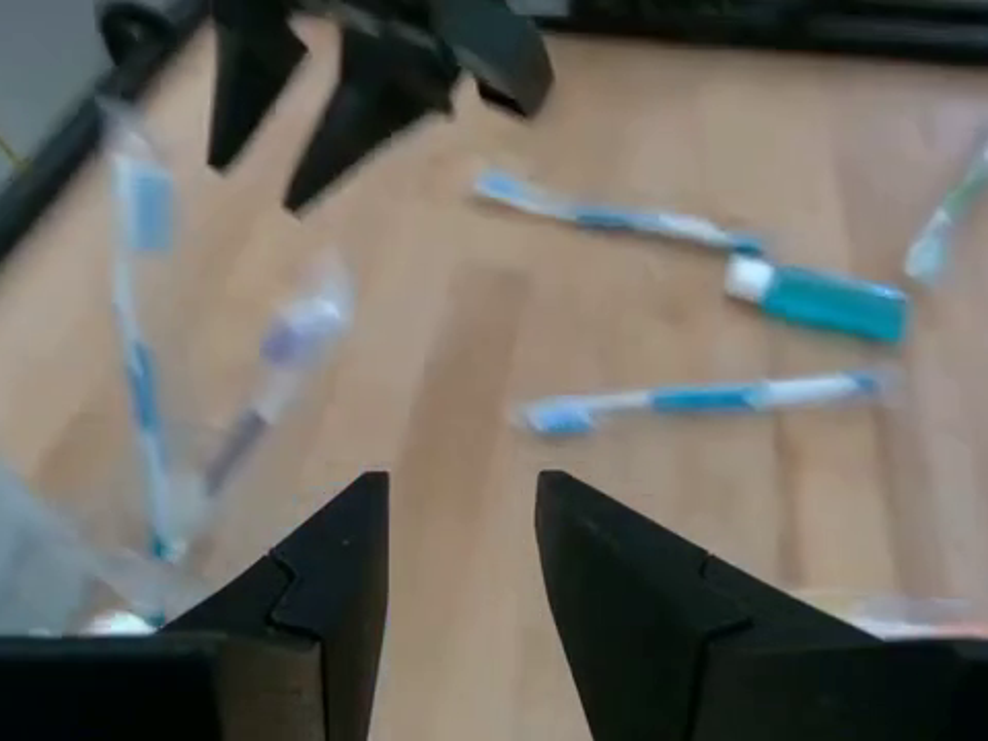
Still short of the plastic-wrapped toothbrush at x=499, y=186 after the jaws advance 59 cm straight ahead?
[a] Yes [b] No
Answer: [b] No
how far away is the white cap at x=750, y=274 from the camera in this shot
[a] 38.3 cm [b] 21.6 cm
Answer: [a] 38.3 cm
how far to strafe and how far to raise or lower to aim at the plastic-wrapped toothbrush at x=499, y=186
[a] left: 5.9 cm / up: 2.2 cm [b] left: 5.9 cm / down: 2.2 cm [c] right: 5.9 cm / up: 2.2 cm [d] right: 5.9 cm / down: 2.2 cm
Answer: [c] right: 5.9 cm / up: 2.2 cm
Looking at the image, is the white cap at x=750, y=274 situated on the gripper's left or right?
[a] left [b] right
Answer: [b] right
